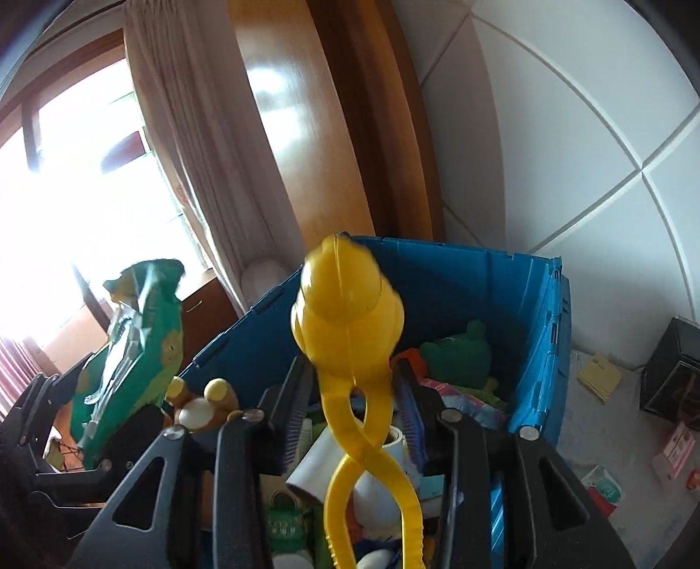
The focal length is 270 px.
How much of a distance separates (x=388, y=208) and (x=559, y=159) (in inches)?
15.37

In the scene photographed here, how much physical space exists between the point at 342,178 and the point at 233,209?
853 mm

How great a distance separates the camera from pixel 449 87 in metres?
0.389

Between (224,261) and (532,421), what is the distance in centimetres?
115.7

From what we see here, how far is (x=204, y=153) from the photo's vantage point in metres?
0.936

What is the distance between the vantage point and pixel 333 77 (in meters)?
0.389

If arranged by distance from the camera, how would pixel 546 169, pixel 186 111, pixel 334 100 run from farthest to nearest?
pixel 186 111
pixel 334 100
pixel 546 169

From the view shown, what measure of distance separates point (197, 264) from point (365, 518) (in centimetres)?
157.5

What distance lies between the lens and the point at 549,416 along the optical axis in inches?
6.05

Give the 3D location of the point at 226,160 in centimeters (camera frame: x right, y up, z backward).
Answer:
(-58.4, 64.0, -105.6)

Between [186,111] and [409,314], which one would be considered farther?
[186,111]

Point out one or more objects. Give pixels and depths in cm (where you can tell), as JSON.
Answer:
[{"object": "brown teddy bear", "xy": [201, 403], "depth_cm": 26.4}, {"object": "green soft toy", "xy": [460, 350], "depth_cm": 42.4}, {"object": "yellow notepad", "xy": [600, 377]}, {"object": "yellow plastic toy", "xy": [350, 315], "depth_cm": 10.7}, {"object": "blue crate", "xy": [538, 350]}, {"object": "white roll", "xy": [328, 460], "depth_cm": 21.6}]

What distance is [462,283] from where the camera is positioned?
1.410ft

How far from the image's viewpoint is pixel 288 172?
66.2cm

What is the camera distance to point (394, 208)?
1.845ft

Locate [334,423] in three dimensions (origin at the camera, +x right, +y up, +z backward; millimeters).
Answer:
(-7, -55, -108)

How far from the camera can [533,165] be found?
376mm

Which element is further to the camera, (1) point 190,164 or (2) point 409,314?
(1) point 190,164
